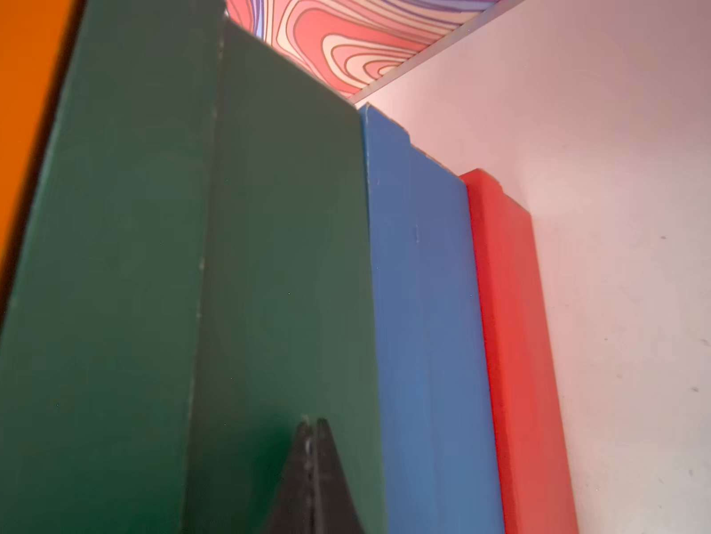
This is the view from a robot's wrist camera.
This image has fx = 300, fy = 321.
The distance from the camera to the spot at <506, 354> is 21 centimeters.
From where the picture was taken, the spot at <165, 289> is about 8 centimeters away.
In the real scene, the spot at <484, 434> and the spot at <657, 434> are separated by 15 centimeters, point to point.
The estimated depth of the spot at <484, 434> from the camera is 19 centimeters.
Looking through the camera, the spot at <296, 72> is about 14 centimeters away.
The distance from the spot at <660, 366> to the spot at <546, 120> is 23 centimeters.
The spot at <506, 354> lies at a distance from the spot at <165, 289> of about 21 centimeters.
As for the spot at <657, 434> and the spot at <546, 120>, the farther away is the spot at <546, 120>.
